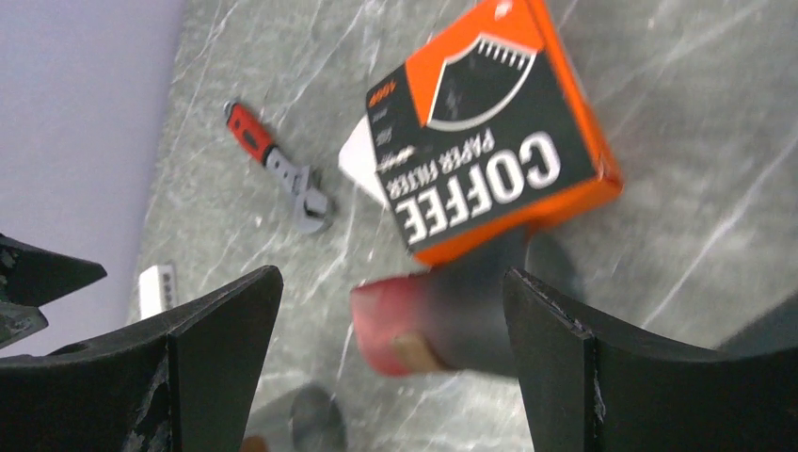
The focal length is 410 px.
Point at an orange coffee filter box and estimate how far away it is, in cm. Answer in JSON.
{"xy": [494, 155], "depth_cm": 24.0}
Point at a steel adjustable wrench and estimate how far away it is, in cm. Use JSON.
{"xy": [300, 183], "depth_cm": 41.3}
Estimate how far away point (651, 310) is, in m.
0.234
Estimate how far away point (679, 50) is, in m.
0.232
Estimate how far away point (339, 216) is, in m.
0.395
